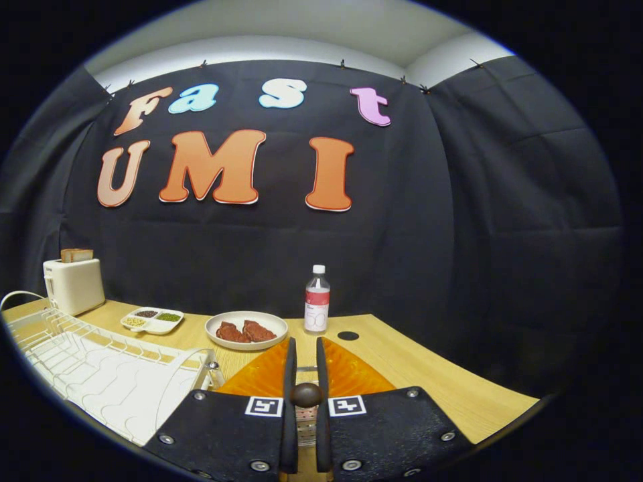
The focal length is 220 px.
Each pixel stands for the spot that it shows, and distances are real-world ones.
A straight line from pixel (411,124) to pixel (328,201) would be 62 centimetres long.
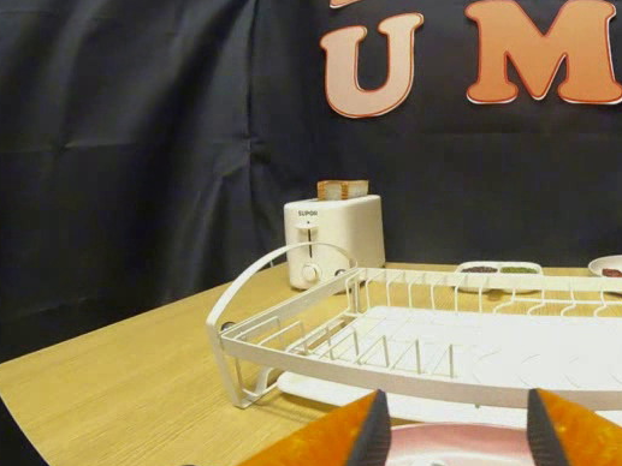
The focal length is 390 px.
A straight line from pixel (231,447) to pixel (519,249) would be 73 centimetres long.
